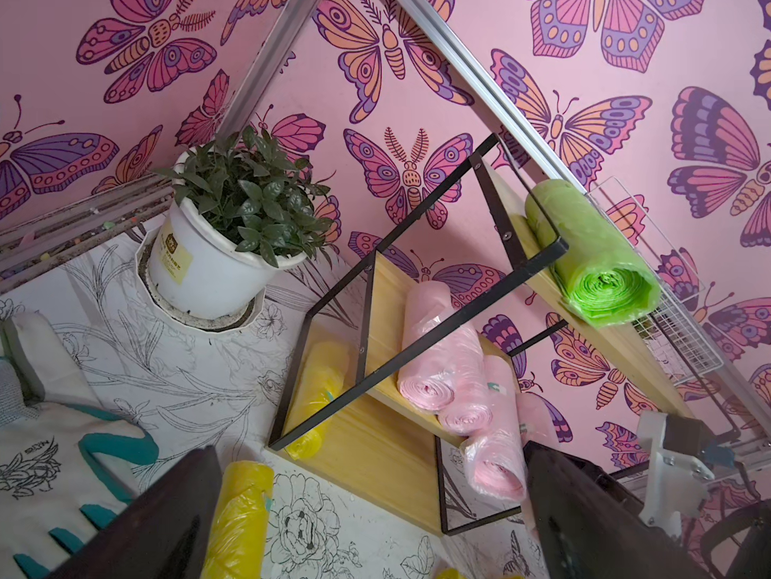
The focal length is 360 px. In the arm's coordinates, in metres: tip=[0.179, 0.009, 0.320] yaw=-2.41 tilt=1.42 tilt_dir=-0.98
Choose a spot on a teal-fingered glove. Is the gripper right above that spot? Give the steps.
Teal-fingered glove: pixel (10, 492)
Spot straight below the gripper: below the picture
Offset right in the picture ≈ -0.075 m
Offset up in the picture ≈ 0.060 m
Picture right, in the arm's axes = (cos(yaw), sin(yaw)) = (cos(-2.41), sin(-2.41)) = (-0.744, -0.668)
Picture up, in the arm's axes = (-sin(yaw), cos(yaw)) = (0.668, -0.744)
Move = offset right × picture right + offset up × picture up = -0.075 × (-0.744, -0.668) + 0.060 × (0.668, -0.744) = (0.096, 0.005) m
New position = tip + move = (0.179, 0.009) + (0.096, 0.005) = (0.275, 0.014) m
Distance to move = √(0.096² + 0.005²) = 0.096 m
Lined up (within 0.02 m)? 0.096 ≥ 0.02, so no
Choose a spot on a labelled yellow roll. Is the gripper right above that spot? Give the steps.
Labelled yellow roll: pixel (321, 382)
Spot straight below the gripper: below the picture
Offset right in the picture ≈ 0.134 m
Offset up in the picture ≈ 0.220 m
Picture right, in the arm's axes = (cos(yaw), sin(yaw)) = (cos(-2.41), sin(-2.41)) = (-0.744, -0.668)
Picture up, in the arm's axes = (-sin(yaw), cos(yaw)) = (0.668, -0.744)
Move = offset right × picture right + offset up × picture up = 0.134 × (-0.744, -0.668) + 0.220 × (0.668, -0.744) = (0.047, -0.253) m
New position = tip + move = (0.179, 0.009) + (0.047, -0.253) = (0.226, -0.244) m
Distance to move = √(0.047² + (-0.253)²) = 0.257 m
Lined up (within 0.02 m)? 0.257 ≥ 0.02, so no
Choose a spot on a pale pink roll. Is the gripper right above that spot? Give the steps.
Pale pink roll: pixel (491, 452)
Spot straight below the gripper: below the picture
Offset right in the picture ≈ 0.235 m
Offset up in the picture ≈ 0.116 m
Picture right, in the arm's axes = (cos(yaw), sin(yaw)) = (cos(-2.41), sin(-2.41)) = (-0.744, -0.668)
Picture up, in the arm's axes = (-sin(yaw), cos(yaw)) = (0.668, -0.744)
Move = offset right × picture right + offset up × picture up = 0.235 × (-0.744, -0.668) + 0.116 × (0.668, -0.744) = (-0.097, -0.243) m
New position = tip + move = (0.179, 0.009) + (-0.097, -0.243) = (0.082, -0.234) m
Distance to move = √((-0.097)² + (-0.243)²) = 0.262 m
Lined up (within 0.02 m)? 0.262 ≥ 0.02, so no
